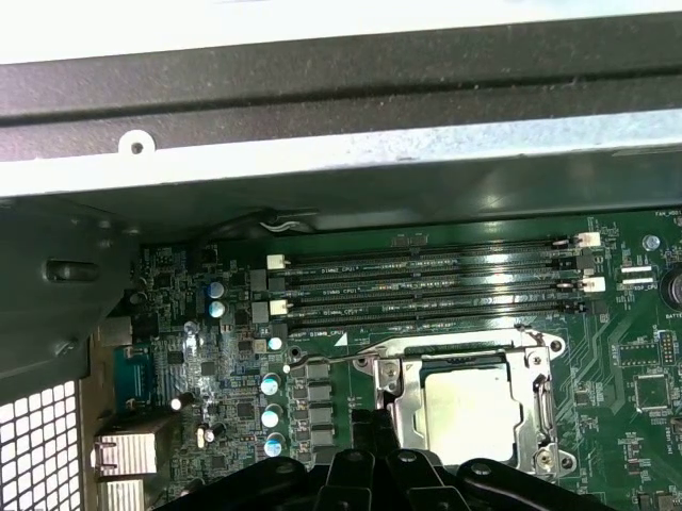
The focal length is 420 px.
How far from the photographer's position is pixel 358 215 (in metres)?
0.180

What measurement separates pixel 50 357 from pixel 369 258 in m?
0.133

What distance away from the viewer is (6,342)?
0.369 ft

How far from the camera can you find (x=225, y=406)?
0.203 m

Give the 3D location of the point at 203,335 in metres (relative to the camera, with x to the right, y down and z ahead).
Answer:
(-0.068, 0.037, 0.205)

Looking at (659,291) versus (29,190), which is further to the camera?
(659,291)

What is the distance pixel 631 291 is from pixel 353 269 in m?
0.137

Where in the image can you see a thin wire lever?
[337, 359]

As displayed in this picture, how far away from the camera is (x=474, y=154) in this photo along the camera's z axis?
59mm

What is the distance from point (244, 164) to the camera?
5.9cm

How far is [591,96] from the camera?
0.192 ft

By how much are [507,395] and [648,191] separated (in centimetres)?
10.5

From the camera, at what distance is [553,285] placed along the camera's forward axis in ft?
0.658

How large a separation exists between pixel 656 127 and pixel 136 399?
216 mm

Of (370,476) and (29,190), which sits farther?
(370,476)

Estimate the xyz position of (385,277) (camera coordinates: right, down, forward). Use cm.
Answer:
(2.1, 0.8, 20.4)

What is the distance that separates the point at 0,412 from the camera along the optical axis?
0.132 metres

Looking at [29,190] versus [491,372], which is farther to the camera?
[491,372]
